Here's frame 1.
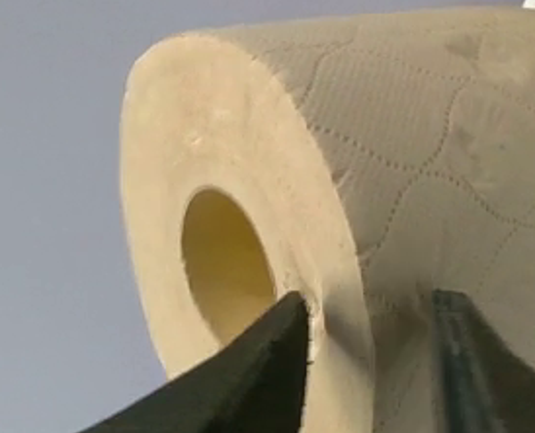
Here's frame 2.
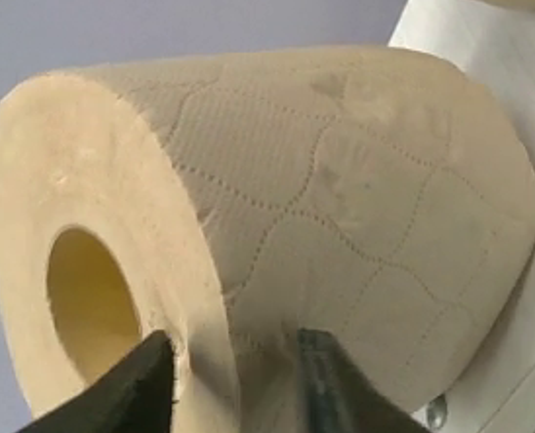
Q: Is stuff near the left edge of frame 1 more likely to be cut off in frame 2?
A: yes
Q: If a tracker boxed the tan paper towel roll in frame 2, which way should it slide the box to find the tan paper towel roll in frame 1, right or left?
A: right
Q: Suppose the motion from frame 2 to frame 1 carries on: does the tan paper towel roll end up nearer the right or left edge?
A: right
